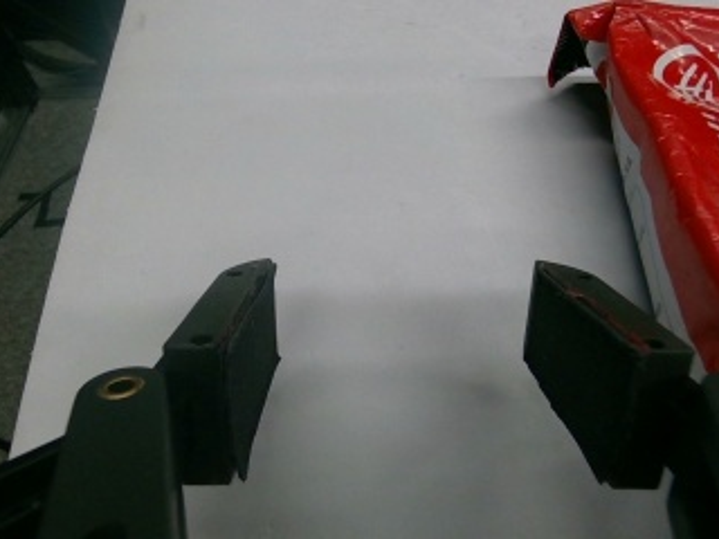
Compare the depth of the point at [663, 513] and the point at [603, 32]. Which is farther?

point at [603, 32]

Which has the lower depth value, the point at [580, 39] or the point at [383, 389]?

point at [383, 389]

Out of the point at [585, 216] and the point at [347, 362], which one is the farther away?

point at [585, 216]

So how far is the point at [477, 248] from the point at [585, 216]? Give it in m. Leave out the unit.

0.04

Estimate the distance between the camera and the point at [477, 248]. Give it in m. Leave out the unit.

0.14

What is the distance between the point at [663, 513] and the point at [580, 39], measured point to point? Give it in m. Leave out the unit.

0.13

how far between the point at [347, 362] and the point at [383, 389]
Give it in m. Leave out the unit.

0.01

